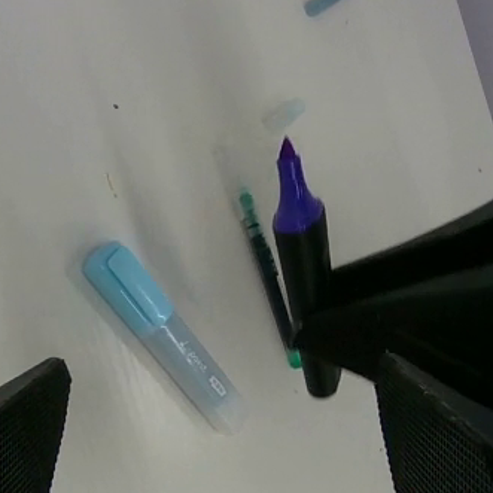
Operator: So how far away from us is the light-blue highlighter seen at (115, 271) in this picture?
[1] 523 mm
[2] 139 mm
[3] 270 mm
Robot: 3
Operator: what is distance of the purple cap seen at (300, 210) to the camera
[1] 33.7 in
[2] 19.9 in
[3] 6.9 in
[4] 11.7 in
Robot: 3
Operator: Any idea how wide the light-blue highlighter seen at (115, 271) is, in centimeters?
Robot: 2.1 cm
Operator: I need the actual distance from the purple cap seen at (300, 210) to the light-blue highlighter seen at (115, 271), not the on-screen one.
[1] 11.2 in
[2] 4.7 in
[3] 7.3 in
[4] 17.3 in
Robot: 2
